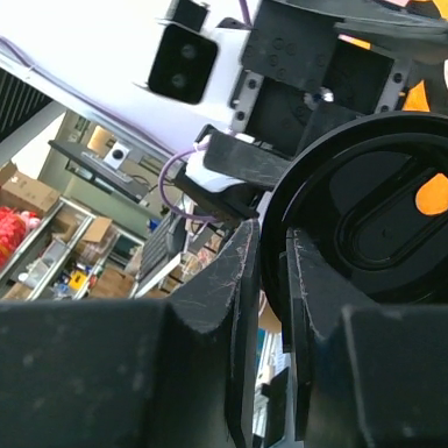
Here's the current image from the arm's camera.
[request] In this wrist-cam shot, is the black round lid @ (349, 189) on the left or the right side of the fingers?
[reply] right
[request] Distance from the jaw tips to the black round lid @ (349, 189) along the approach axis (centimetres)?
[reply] 1.3
